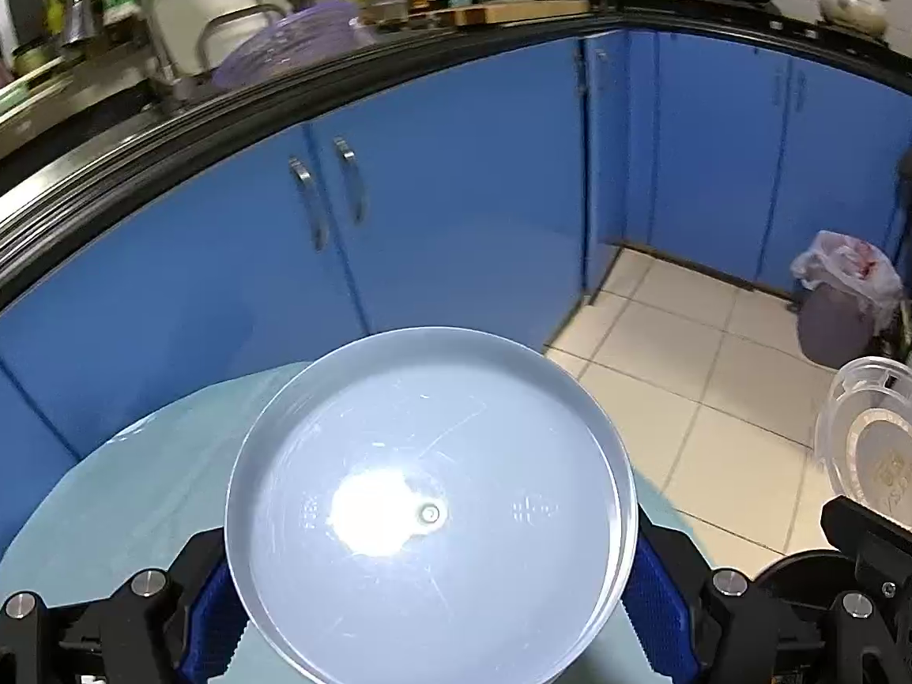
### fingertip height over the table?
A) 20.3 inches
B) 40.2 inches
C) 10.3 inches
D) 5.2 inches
D

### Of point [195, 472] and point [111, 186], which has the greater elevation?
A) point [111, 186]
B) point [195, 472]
A

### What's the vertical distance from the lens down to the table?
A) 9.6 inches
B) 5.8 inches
A

